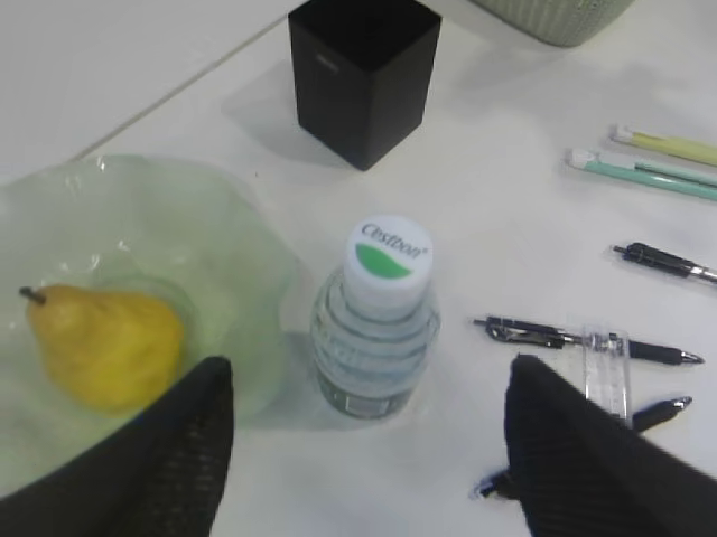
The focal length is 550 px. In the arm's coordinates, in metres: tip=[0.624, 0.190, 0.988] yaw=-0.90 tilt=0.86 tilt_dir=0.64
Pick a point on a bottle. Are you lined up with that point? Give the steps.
Bottle: pixel (374, 318)
Going straight down, the gripper lands at: (345, 489)
Gap right in the picture ≈ 0.006 m
Gap up in the picture ≈ 0.048 m
Picture right, in the arm's axes = (cos(yaw), sin(yaw)) = (cos(-0.90), sin(-0.90)) = (0.622, -0.783)
Picture up, in the arm's axes = (-sin(yaw), cos(yaw)) = (0.783, 0.622)
Move = gap right · picture right + gap up · picture up = 0.006 · (0.622, -0.783) + 0.048 · (0.783, 0.622) = (0.041, 0.025) m
Goal = tip + move = (0.624, 0.190) + (0.041, 0.025) = (0.665, 0.215) m
Distance to move = √(0.041² + 0.025²) = 0.048 m
Lined up (within 0.02 m)? 0.048 ≥ 0.02, so no
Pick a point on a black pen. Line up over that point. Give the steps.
Black pen: pixel (641, 254)
Going straight down, the gripper lands at: (345, 489)
Gap right in the picture ≈ 0.200 m
Gap up in the picture ≈ 0.154 m
Picture right, in the arm's axes = (cos(yaw), sin(yaw)) = (cos(-0.90), sin(-0.90)) = (0.622, -0.783)
Picture up, in the arm's axes = (-sin(yaw), cos(yaw)) = (0.783, 0.622)
Move = gap right · picture right + gap up · picture up = 0.200 · (0.622, -0.783) + 0.154 · (0.783, 0.622) = (0.245, -0.061) m
Goal = tip + move = (0.624, 0.190) + (0.245, -0.061) = (0.869, 0.129) m
Distance to move = √(0.245² + (-0.061)²) = 0.252 m
Lined up before the move (within 0.02 m)? 0.252 ≥ 0.02, so no
